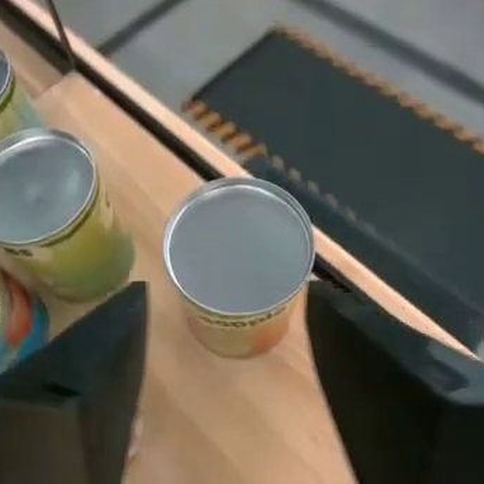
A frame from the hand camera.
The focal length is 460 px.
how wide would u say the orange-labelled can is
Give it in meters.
0.061 metres

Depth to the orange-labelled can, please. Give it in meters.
0.196 metres

